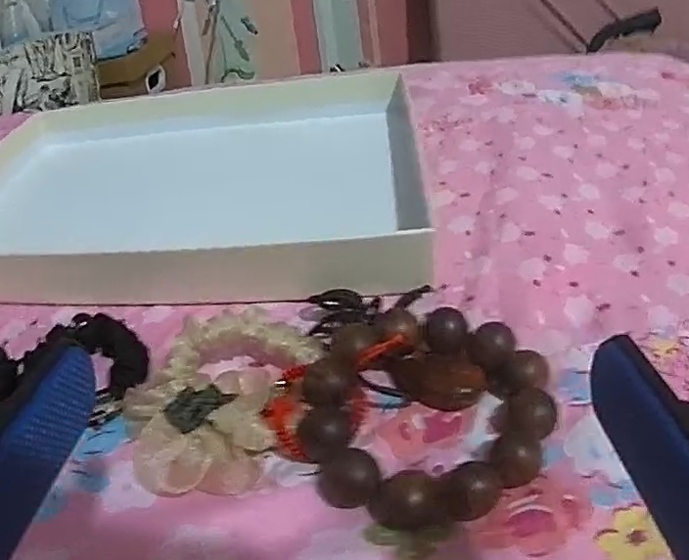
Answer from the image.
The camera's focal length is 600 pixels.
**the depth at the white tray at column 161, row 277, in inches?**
~11.1 in.

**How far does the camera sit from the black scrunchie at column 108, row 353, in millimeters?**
~255 mm.

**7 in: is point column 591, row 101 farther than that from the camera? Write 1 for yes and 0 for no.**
1

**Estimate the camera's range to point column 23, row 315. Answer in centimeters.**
~29.2 cm.

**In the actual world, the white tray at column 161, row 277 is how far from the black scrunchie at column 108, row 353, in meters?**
~0.048 m.

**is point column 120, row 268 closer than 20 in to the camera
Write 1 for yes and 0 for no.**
1

